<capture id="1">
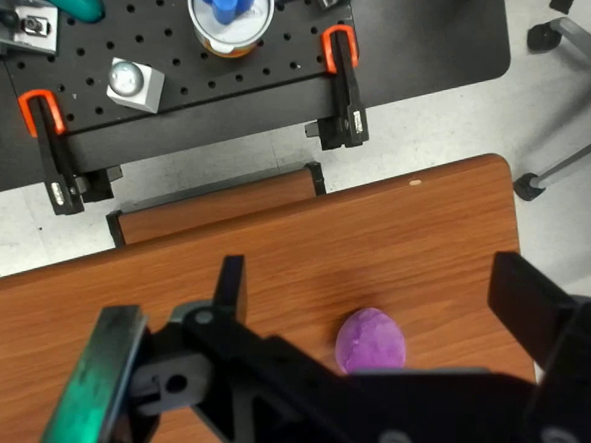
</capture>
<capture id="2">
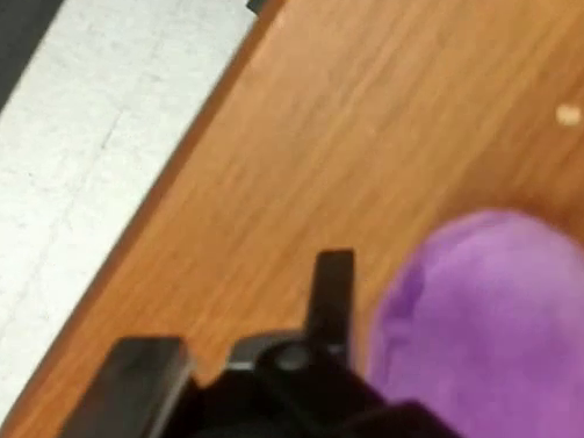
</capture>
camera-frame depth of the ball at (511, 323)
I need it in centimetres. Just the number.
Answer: 18.4
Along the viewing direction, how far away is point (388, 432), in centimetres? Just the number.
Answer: 9.6
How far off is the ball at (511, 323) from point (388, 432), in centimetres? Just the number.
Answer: 9.6
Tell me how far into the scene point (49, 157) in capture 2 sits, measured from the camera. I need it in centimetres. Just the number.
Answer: 102.2
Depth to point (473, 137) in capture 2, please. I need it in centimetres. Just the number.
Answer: 20.7
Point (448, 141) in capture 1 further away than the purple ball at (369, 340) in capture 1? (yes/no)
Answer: yes
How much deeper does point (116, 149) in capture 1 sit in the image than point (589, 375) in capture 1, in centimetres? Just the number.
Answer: 32.5
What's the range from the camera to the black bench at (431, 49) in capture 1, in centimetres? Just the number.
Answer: 43.0
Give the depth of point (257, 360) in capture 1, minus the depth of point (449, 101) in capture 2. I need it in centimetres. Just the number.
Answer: -11.6
